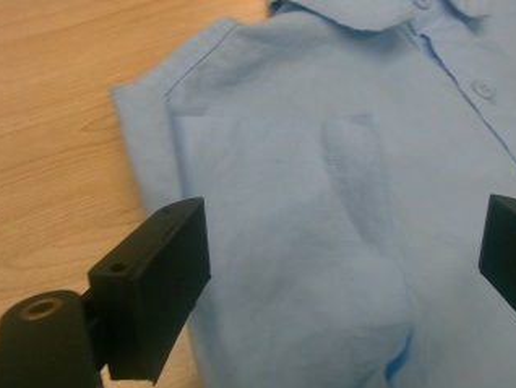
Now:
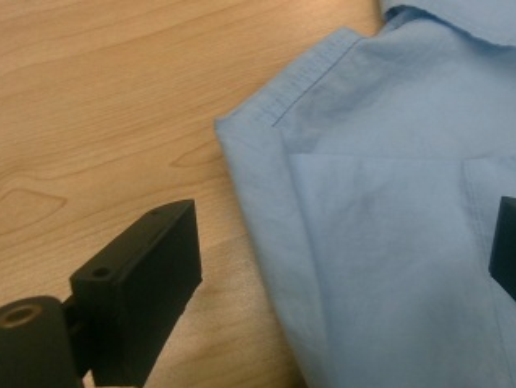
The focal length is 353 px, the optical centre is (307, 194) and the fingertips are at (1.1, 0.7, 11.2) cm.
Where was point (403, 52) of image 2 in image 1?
[277, 36]
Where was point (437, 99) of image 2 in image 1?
[310, 75]
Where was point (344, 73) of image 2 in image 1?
[226, 53]
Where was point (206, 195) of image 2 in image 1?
[110, 152]
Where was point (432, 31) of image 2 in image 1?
[303, 19]
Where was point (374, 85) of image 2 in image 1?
[255, 63]
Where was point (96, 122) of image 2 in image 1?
[17, 97]
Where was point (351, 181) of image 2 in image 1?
[228, 136]
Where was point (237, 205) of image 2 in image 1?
[125, 152]
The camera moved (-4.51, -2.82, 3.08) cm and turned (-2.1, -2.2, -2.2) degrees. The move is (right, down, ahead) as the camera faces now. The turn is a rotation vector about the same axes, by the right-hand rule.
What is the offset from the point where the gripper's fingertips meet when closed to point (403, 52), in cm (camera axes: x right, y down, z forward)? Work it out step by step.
Same point in image 1: (277, 36)
Lens distortion: small
Without the rotation = (277, 36) rotated by (2.1, 2.2, 2.2) degrees = (297, 20)
Parallax in x = 297 - 403 = -106 px
Pixels from centre = 297 - 307 = -10 px
Depth = (focal length * move right - pixels from centre * move ahead) / parallax = (353 * (-4.51) - (-10) * 3.08) / (-106) = (-1592.03 - (-30.8)) / (-106) = -1561.23 / (-106) = 14.7 cm
Right of the camera = (x - centre x) * depth / focal length = (403 - 307) * 14.7 / 353 = 4.0 cm
Down from the camera = (y - centre y) * depth / focal length = (52 - 194) * 14.7 / 353 = -5.9 cm
From the fingertips = (right, down, depth) - fingertips = (4.0, -5.9, 14.7) - (1.1, 0.7, 11.2) = (2.9, -6.6, 3.5) cm
If I closed now, would that point be between the fingertips? no
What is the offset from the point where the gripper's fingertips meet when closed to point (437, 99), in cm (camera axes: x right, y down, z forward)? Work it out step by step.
Same point in image 1: (310, 75)
Lens distortion: small
Without the rotation = (310, 75) rotated by (2.1, 2.2, 2.2) degrees = (329, 61)
Parallax in x = 329 - 437 = -108 px
Pixels from centre = 329 - 307 = 22 px
Depth = (focal length * move right - pixels from centre * move ahead) / parallax = (353 * (-4.51) - 22 * 3.08) / (-108) = (-1592.03 - 67.76) / (-108) = -1659.79 / (-108) = 15.4 cm
Right of the camera = (x - centre x) * depth / focal length = (437 - 307) * 15.4 / 353 = 5.7 cm
Down from the camera = (y - centre y) * depth / focal length = (99 - 194) * 15.4 / 353 = -4.1 cm
From the fingertips = (right, down, depth) - fingertips = (5.7, -4.1, 15.4) - (1.1, 0.7, 11.2) = (4.6, -4.8, 4.2) cm
If I closed now, would that point be between the fingertips? no
